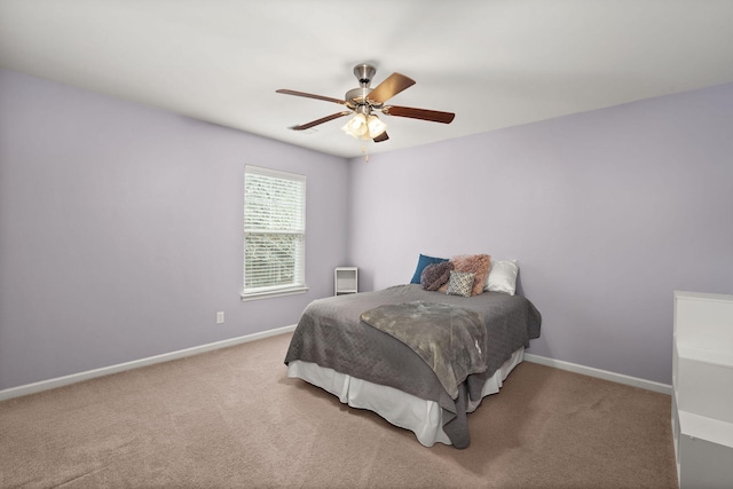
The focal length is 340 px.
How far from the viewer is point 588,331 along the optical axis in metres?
3.19

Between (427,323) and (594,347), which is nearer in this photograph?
(427,323)

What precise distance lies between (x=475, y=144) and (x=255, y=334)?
11.4ft

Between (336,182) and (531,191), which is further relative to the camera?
(336,182)

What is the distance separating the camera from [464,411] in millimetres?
2074

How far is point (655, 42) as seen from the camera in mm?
2066

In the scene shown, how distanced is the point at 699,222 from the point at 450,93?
7.34 ft

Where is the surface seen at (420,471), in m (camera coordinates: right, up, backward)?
(0.29, -1.22, -1.82)

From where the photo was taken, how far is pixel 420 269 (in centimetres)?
402

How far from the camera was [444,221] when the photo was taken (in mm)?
4180

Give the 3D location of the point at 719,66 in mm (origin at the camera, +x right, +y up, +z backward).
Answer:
(2466, 1239, -2354)

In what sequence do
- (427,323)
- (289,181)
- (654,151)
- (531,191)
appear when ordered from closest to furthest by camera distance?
1. (427,323)
2. (654,151)
3. (531,191)
4. (289,181)

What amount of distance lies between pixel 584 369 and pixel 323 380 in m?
2.46

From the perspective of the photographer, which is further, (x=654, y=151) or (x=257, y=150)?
(x=257, y=150)

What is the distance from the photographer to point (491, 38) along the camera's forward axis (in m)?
2.05

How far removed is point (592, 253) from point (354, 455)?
2.75 m

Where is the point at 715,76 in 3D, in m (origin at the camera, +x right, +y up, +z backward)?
(2.57, 1.24, -2.49)

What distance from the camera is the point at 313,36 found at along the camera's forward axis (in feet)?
6.75

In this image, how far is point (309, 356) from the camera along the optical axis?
9.04ft

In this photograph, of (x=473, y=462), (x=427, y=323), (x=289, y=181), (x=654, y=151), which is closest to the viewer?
(x=473, y=462)

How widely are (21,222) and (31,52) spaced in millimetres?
1244

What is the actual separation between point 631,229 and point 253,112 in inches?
144

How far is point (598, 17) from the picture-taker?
6.04 feet
